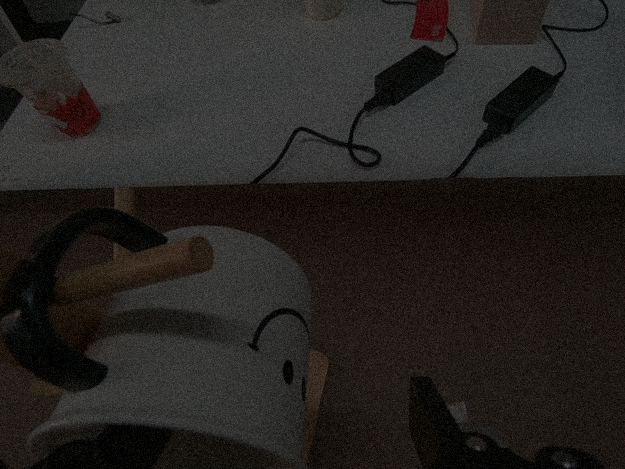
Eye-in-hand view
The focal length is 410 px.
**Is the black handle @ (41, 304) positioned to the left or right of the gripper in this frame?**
left

